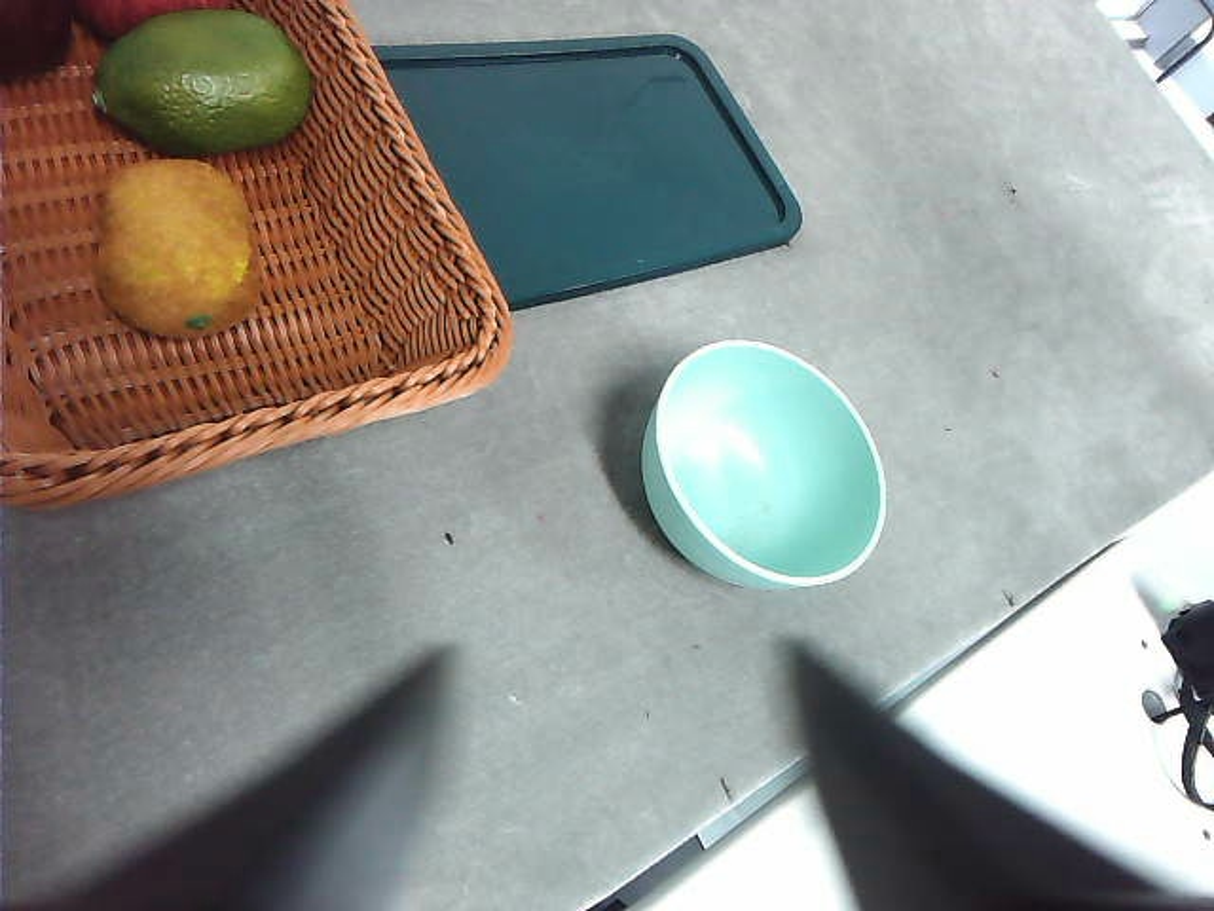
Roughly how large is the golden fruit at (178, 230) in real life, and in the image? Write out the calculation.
True size ~ 6.6 cm
Edge pixels: (178, 160), (178, 334)
Apparent size = 334 - 160 = 174 px
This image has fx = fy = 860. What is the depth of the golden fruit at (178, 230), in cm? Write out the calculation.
Depth = focal length * true size / apparent size = 860 * 6.6 / 174 = 32.6 cm
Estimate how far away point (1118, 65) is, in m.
0.88
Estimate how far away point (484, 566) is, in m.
0.36
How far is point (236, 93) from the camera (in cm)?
34.8
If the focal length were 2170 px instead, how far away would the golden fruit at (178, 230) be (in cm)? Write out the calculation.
Depth = focal length * true size / apparent size = 2170 * 6.6 / 174 = 82.3 cm
